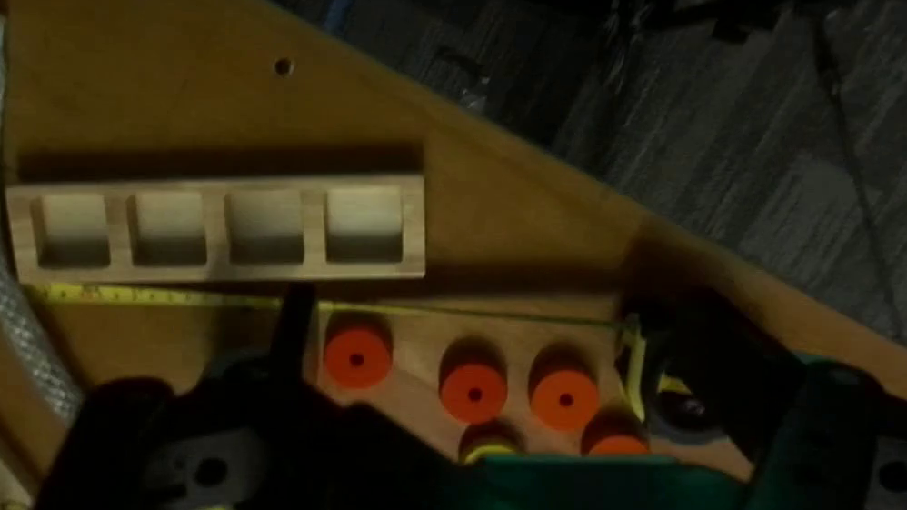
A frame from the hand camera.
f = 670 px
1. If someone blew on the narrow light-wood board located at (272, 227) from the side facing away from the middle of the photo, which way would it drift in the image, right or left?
right
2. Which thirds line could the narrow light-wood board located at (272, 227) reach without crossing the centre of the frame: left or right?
left
